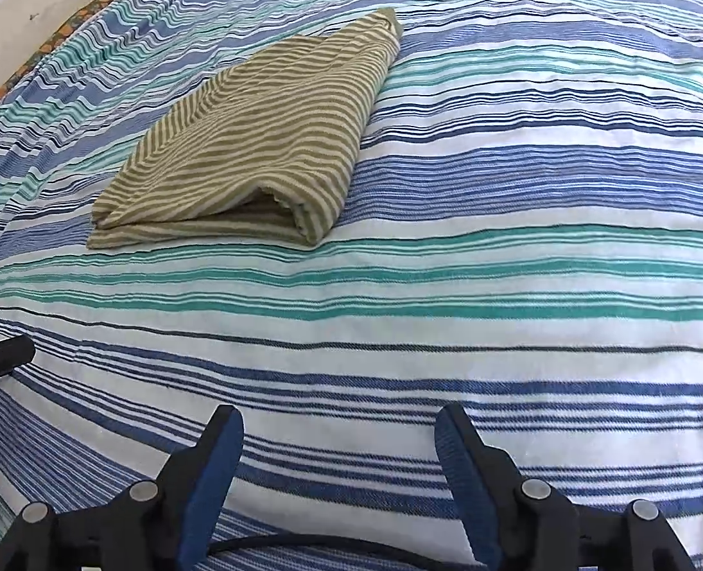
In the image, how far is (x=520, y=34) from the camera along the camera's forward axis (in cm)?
25.8

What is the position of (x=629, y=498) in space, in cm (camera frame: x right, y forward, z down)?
(8.6, 8.6, 6.3)

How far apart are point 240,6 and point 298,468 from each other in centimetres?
98.5

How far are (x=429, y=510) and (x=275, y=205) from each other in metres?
0.162

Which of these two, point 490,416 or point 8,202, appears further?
point 8,202

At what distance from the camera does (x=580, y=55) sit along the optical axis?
0.218 meters

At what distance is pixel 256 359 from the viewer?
15.4 cm

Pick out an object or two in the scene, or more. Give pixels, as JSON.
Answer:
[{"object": "black cable", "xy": [330, 541]}]

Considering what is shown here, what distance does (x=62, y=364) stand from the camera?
191 millimetres

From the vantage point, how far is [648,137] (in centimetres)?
15.9

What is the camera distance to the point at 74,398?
0.172 metres

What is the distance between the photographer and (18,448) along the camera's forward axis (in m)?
0.162

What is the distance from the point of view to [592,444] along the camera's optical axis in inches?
3.93

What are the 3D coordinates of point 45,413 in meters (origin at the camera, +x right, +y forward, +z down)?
(-0.179, 0.172, 0.072)

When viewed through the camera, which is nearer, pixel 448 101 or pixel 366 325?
pixel 366 325

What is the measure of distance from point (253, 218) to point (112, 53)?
0.899 metres

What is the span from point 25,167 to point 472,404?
809 millimetres

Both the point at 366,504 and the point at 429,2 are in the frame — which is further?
the point at 429,2
